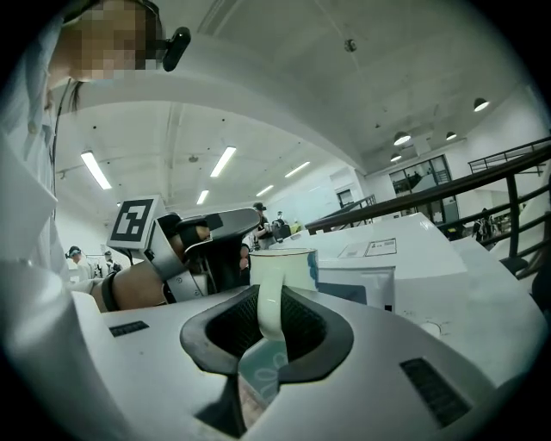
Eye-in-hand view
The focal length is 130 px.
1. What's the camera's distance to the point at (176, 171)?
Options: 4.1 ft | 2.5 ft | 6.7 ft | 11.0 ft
11.0 ft
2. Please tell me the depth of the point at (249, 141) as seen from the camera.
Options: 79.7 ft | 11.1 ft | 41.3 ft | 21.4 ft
11.1 ft
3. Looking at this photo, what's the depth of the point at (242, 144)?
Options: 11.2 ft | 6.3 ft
11.2 ft
